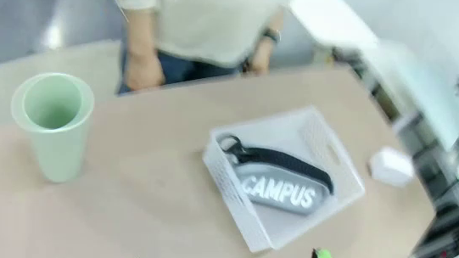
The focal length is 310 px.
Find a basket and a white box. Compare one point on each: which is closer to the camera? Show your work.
Basket: pixel (230, 196), depth ≈ 51.1 cm
White box: pixel (393, 165), depth ≈ 68.6 cm
Compare the depths: 51.1 < 68.6
Answer: basket
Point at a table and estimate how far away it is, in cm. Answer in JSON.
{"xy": [142, 215], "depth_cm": 47.0}
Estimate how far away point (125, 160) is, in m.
0.500
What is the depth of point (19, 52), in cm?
155.3
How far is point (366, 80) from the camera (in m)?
2.157
